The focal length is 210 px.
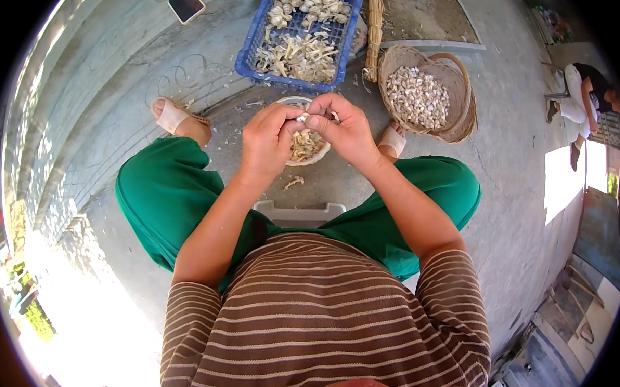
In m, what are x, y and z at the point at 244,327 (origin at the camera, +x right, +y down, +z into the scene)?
(-0.071, 0.142, 0.185)

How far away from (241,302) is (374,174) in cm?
24.5

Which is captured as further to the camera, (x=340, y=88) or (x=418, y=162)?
(x=340, y=88)

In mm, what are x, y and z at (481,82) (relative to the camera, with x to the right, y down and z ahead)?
(925, -624, 735)

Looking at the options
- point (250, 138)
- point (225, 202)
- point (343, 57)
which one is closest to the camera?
point (250, 138)

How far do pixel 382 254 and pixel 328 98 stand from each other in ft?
1.06

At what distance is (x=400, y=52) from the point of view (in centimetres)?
59.1

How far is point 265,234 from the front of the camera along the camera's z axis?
1.385 feet

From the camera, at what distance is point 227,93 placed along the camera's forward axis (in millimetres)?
576

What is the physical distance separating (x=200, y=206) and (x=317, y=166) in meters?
0.54

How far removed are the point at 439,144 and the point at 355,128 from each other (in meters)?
0.76

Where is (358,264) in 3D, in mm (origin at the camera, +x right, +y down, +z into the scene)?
(70, 101, 286)

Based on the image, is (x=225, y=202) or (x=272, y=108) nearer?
(x=272, y=108)

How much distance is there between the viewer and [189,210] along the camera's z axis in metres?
0.30

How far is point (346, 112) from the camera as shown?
25.9 cm

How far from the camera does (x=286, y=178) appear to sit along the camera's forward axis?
2.635 ft

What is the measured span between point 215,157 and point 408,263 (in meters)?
0.76

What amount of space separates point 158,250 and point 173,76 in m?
0.62

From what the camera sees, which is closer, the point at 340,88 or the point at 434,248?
the point at 434,248

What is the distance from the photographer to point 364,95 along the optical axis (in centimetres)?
74.6

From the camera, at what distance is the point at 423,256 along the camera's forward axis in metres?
0.32

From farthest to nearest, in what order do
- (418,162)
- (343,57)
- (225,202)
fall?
(343,57)
(418,162)
(225,202)

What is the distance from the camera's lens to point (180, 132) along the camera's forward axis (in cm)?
56.2
